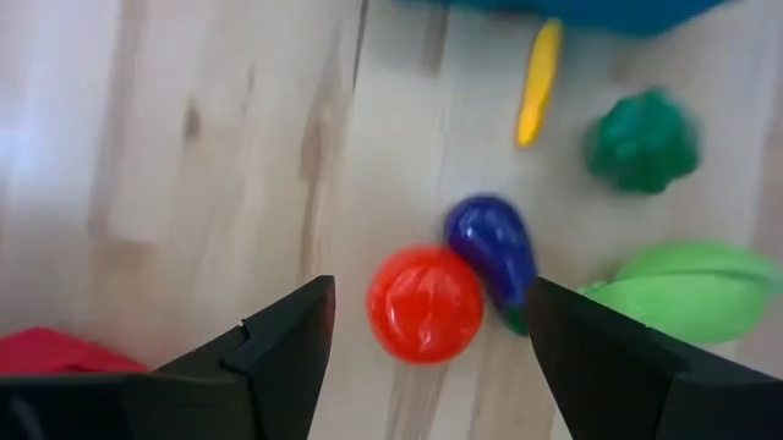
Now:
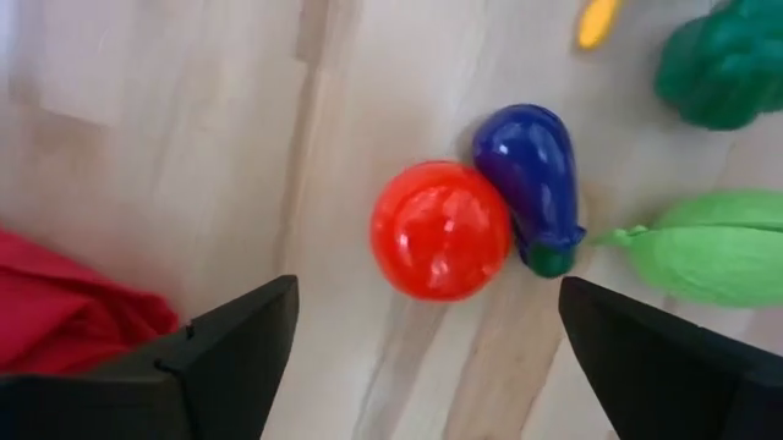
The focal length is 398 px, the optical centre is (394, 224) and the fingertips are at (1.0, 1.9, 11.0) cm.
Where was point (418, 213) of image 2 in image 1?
[402, 290]
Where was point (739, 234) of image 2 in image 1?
[681, 280]
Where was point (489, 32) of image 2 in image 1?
[447, 140]
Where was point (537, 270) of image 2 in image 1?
[516, 331]
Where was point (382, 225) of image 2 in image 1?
[375, 304]
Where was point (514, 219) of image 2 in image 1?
[488, 288]
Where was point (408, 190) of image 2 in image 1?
[392, 272]
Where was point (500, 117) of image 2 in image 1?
[463, 206]
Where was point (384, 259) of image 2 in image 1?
[380, 333]
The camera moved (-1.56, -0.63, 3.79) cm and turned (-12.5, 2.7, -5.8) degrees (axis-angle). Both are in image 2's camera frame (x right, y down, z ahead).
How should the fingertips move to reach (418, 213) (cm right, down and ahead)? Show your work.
Same point in image 1: (402, 290)
Lens distortion: small
Without the rotation = (402, 290) rotated by (12.5, -2.7, 5.8) degrees = (381, 202)
Disparity in x = 381 - 418 = -37 px
Pixels from centre = 381 - 394 = -13 px
Depth = (focal length * move right - pixels from centre * move ahead) / disparity = (398 * (-1.56) - (-13) * 3.79) / (-37) = (-620.88 - (-49.27)) / (-37) = -571.61 / (-37) = 15.4 cm
Right of the camera = (x - centre x) * depth / focal length = (418 - 394) * 15.4 / 398 = 0.9 cm
Down from the camera = (y - centre y) * depth / focal length = (213 - 224) * 15.4 / 398 = -0.4 cm
Offset = (right, down, depth) - fingertips = (0.9, -0.4, 15.4) - (1.0, 1.9, 11.0) = (-0.1, -2.3, 4.4) cm
Between the fingers? no
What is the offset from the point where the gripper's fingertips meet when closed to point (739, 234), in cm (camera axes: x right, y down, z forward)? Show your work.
Same point in image 1: (681, 280)
Lens distortion: small
Without the rotation = (681, 280) rotated by (12.5, -2.7, 5.8) degrees = (647, 219)
Disparity in x = 647 - 739 = -92 px
Pixels from centre = 647 - 394 = 253 px
Depth = (focal length * move right - pixels from centre * move ahead) / disparity = (398 * (-1.56) - 253 * 3.79) / (-92) = (-620.88 - 958.87) / (-92) = -1579.75 / (-92) = 17.2 cm
Right of the camera ≈ 15.1 cm
Down from the camera ≈ 0.4 cm
Offset = (right, down, depth) - fingertips = (15.1, 0.4, 17.2) - (1.0, 1.9, 11.0) = (14.1, -1.5, 6.2) cm
Between the fingers? no
